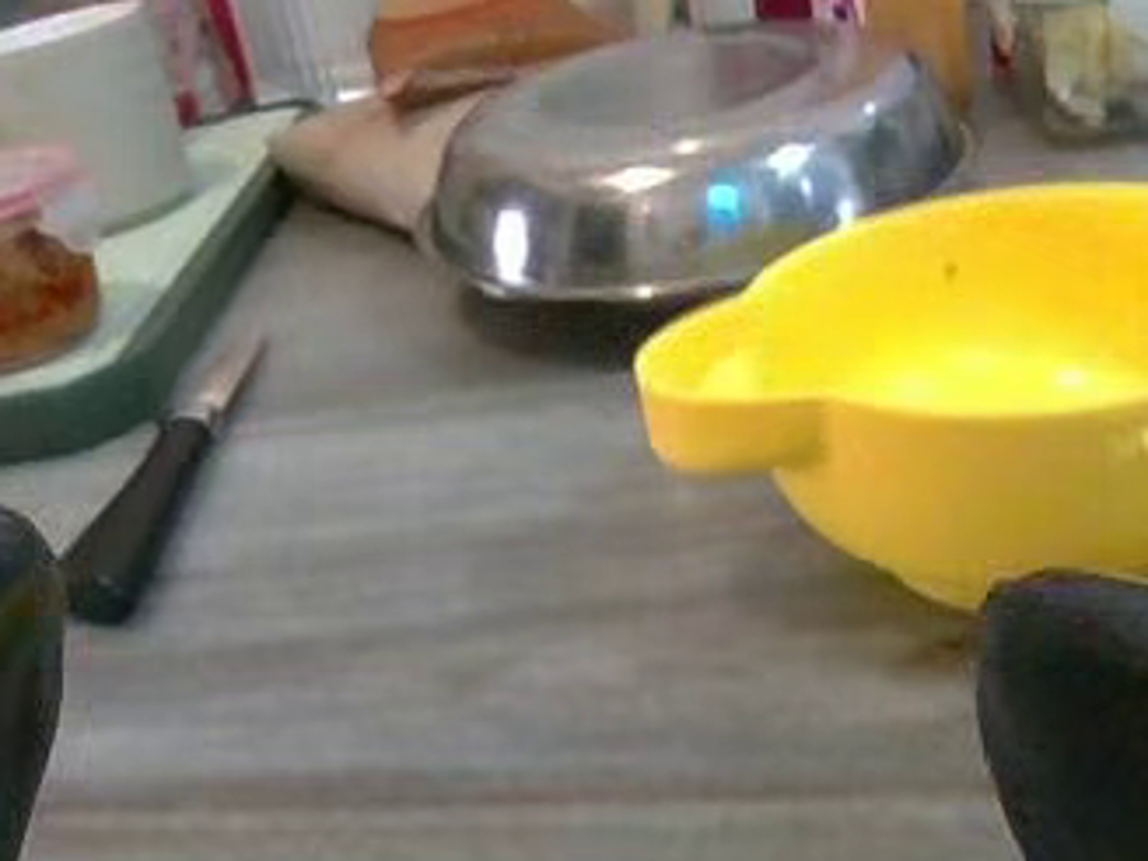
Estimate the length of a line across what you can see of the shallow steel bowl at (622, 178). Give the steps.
Actual size ≈ 16.1 cm
Edges: (425, 222), (951, 105)
Size in pixels = √((951 − 425)² + (222 − 105)²) = 539 px
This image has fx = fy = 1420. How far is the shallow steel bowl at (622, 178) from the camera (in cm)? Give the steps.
Depth = focal length × actual size ÷ size in pixels = 1420 × 16.1 ÷ 539 = 42.4 cm
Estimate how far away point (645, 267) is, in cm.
39.2
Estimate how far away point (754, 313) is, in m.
0.289
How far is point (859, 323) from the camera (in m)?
0.301
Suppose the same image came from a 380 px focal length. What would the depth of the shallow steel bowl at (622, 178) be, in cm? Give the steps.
Depth = focal length × actual size ÷ size in pixels = 380 × 16.1 ÷ 539 = 11.4 cm
